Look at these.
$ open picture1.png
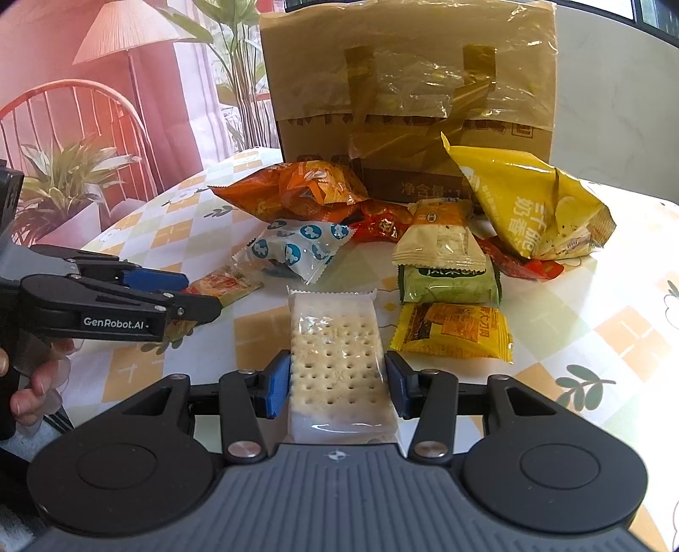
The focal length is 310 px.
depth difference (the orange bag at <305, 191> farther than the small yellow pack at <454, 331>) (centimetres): 7.0
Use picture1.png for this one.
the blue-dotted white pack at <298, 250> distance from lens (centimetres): 23.0
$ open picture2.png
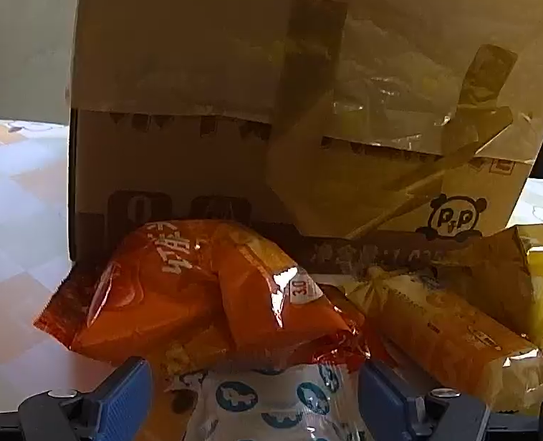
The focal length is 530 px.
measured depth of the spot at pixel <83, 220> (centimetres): 28.3
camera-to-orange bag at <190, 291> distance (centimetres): 20.5
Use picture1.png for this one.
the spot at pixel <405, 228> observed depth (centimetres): 27.6
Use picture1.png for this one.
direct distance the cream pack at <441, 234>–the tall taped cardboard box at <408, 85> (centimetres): 15.7
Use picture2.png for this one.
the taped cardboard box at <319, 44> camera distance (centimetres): 25.7
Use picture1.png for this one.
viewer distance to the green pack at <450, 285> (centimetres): 18.9
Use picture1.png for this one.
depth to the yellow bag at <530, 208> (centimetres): 17.6
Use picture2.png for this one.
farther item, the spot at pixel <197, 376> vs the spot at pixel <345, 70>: spot at pixel <345, 70>
